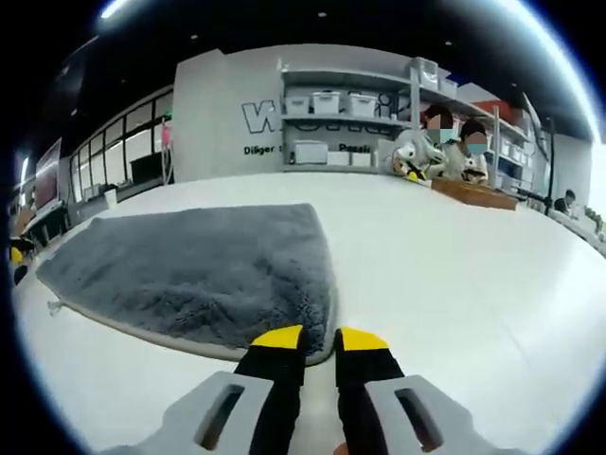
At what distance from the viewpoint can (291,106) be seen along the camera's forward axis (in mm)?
1878

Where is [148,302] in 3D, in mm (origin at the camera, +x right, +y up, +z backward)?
(-142, -58, -122)

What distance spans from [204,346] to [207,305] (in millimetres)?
32

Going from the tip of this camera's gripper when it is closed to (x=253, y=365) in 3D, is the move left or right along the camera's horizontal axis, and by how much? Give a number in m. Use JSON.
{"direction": "left", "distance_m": 0.037}

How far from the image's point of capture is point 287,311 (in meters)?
0.13

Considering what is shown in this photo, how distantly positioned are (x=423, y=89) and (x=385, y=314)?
269.8 cm

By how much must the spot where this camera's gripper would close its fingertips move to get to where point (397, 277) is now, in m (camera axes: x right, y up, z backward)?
(0.073, 0.014, -0.057)

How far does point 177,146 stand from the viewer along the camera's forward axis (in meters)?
2.22

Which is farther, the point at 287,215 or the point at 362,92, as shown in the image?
the point at 362,92

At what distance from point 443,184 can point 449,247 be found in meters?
0.55

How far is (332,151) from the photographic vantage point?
252.9cm

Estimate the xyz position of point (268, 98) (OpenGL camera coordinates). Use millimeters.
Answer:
(-602, 1869, -2203)

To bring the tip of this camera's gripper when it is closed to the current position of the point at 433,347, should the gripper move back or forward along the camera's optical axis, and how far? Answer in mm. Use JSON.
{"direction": "back", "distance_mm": 24}

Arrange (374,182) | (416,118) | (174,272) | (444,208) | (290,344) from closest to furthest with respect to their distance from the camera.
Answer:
(290,344)
(174,272)
(444,208)
(374,182)
(416,118)

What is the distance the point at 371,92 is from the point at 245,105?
1751mm

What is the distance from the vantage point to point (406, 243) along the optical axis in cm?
25.4

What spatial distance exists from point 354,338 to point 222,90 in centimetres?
314.6

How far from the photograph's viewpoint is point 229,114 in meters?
2.23

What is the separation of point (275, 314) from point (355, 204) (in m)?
0.35

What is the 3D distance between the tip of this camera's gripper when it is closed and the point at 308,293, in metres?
0.03

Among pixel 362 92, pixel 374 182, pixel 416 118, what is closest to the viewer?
pixel 374 182

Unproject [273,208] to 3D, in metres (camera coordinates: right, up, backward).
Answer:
(-0.070, 0.049, -0.346)

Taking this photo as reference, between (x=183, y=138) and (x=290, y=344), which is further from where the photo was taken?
(x=183, y=138)

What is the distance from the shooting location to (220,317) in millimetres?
122

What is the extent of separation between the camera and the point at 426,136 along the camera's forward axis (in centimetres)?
106.5

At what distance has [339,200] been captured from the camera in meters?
0.47
